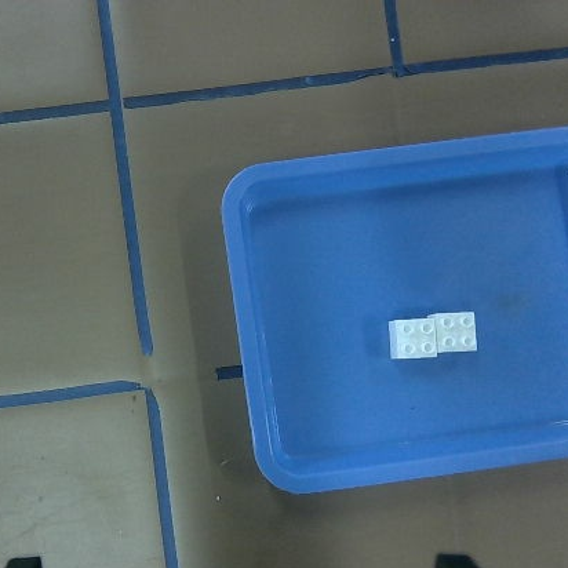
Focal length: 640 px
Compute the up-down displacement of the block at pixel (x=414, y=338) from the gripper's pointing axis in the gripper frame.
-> 1.5 cm up
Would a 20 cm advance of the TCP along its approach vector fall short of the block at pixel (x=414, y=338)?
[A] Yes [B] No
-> [A] Yes
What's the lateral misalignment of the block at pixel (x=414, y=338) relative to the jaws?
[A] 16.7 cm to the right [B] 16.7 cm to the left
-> [A] 16.7 cm to the right
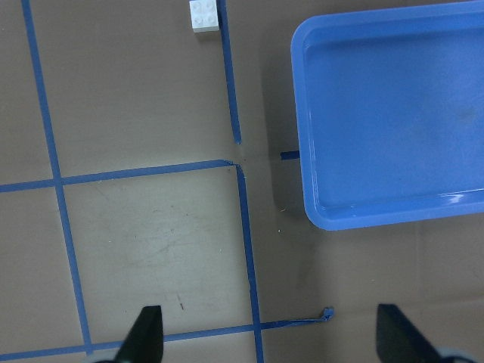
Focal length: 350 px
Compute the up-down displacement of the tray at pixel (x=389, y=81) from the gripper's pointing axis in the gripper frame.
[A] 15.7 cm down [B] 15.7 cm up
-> [B] 15.7 cm up
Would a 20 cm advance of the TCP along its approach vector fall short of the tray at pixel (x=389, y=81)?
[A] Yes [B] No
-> [A] Yes
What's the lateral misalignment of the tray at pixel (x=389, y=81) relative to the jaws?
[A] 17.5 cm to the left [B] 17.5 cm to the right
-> [B] 17.5 cm to the right
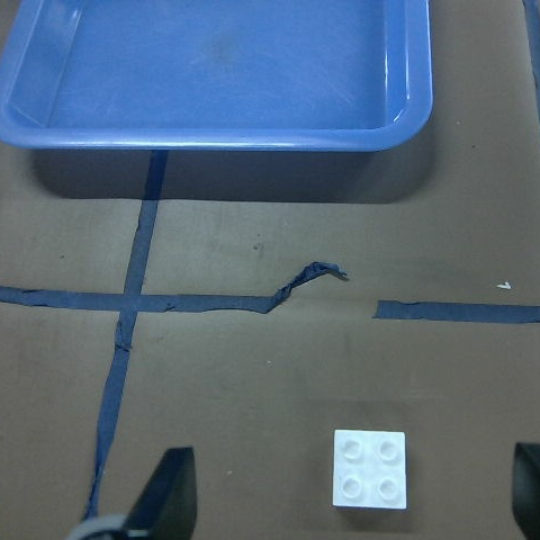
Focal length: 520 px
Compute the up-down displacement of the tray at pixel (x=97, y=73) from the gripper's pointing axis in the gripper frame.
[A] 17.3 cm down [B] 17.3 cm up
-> [B] 17.3 cm up
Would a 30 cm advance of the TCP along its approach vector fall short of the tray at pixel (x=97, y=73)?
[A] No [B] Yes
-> [A] No
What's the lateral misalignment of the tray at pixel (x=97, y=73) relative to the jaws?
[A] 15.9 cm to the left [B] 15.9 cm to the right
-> [A] 15.9 cm to the left
